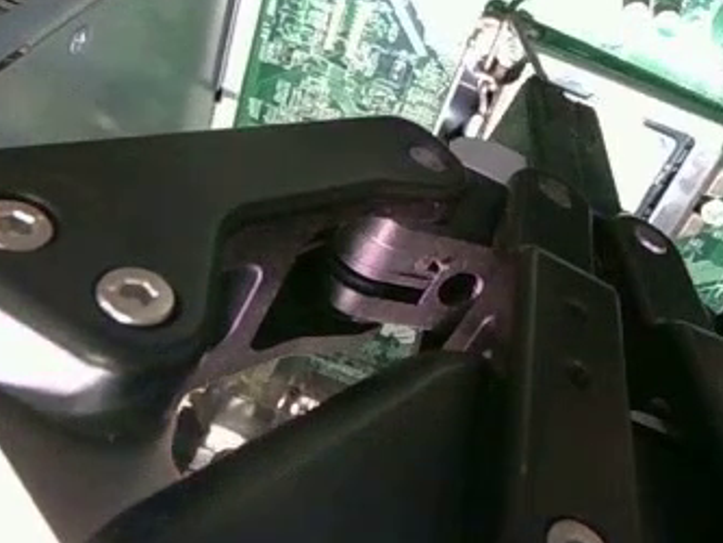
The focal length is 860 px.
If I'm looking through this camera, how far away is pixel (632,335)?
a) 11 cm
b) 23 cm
a)
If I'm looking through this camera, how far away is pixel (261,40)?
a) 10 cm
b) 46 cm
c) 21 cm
c)
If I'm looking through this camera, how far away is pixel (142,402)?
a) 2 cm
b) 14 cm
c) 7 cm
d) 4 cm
c)
